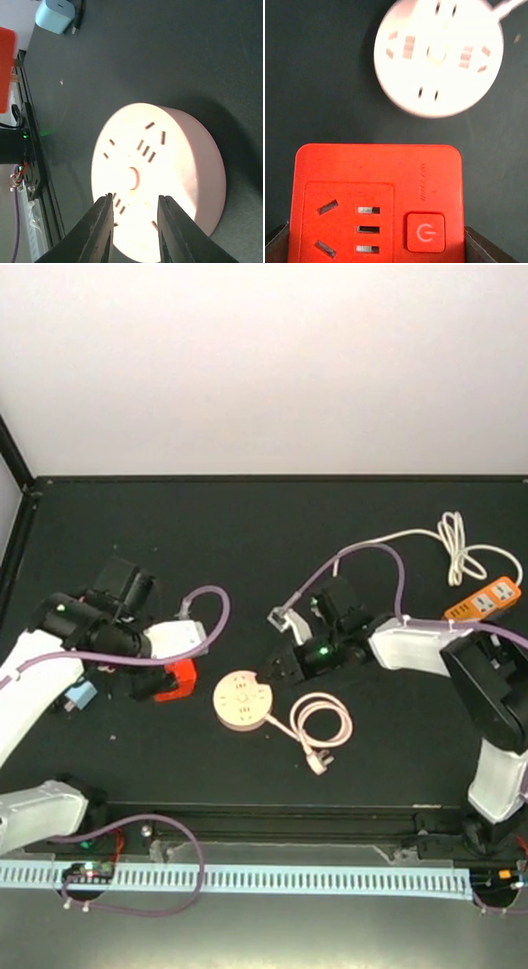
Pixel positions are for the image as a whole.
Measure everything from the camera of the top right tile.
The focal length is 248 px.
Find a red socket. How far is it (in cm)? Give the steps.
Position in the image: (379, 220)
Edge pixels: (290, 223), (463, 223)
Size in pixels = 463 - 290 = 173 px
Physical size ~ 5.8 cm
Depth = focal length * physical size / size in pixels = 248 * 5.8 / 173 = 8.3 cm
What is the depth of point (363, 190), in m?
0.08
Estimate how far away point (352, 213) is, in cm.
8.3
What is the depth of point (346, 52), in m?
0.23
